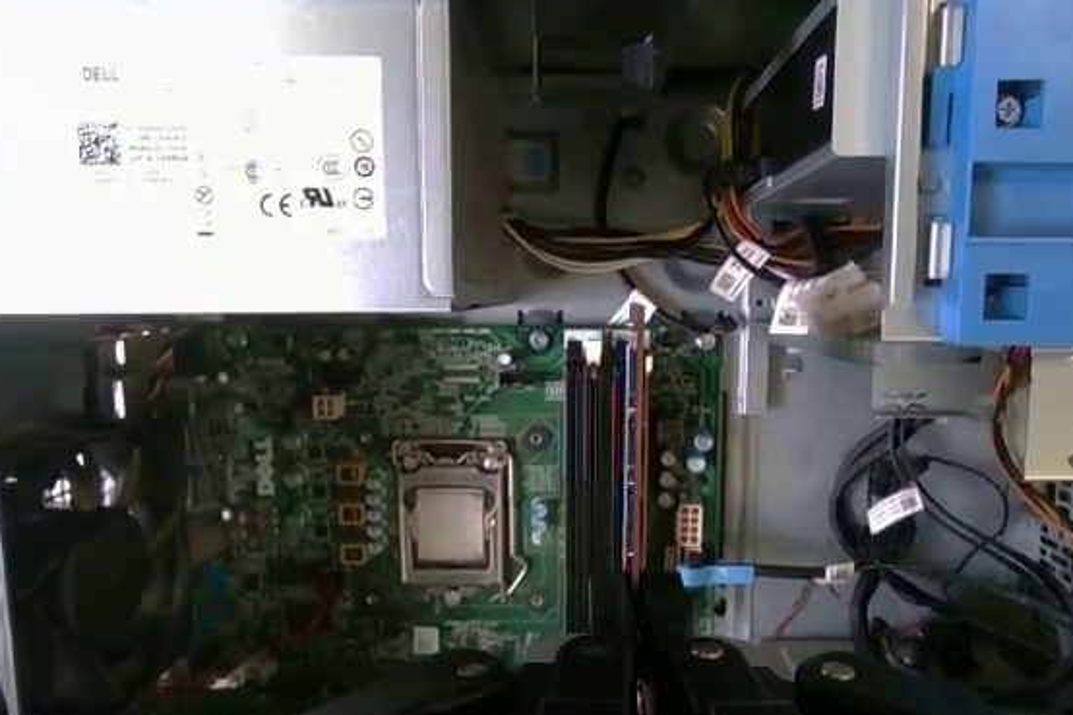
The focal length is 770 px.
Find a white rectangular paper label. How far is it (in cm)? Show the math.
Location: (905, 502)
Edge pixels: (868, 522), (921, 495)
Apparent size = sqrt((921 - 868)^2 + (522 - 495)^2) = 59 px
Physical size: about 2.4 cm
Depth = focal length * physical size / apparent size = 770 * 2.4 / 59 = 31.3 cm
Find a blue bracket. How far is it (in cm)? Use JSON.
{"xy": [1037, 111], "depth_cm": 17.3}
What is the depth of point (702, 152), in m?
0.332
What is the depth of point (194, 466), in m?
0.343
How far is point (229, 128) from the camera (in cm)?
18.4
